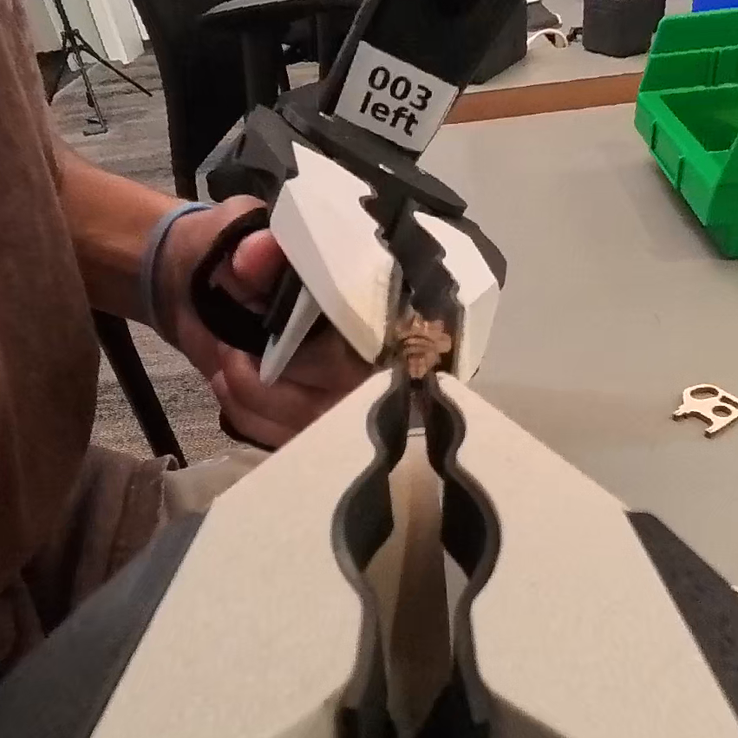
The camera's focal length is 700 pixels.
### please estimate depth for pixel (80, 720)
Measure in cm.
6.7 cm.

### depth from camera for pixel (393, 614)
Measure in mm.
Its depth is about 258 mm.

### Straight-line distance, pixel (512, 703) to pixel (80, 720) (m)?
Roughly 0.043 m in a straight line.

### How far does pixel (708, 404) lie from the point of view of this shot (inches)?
It's 12.7 in away.

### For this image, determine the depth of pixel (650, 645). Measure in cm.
Maybe 7.0 cm.

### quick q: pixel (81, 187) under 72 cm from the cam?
yes

